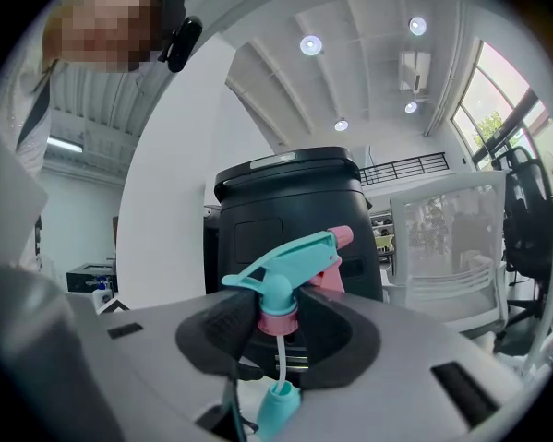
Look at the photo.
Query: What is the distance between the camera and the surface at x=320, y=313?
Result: 0.070 m
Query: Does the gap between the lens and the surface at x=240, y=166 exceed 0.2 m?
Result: yes
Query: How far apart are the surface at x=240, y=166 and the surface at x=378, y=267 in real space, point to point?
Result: 0.495 m
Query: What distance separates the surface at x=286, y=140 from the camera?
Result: 5.424 m
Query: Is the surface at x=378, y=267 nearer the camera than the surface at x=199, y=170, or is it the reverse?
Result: the surface at x=378, y=267
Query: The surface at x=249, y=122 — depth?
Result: 2.459 m
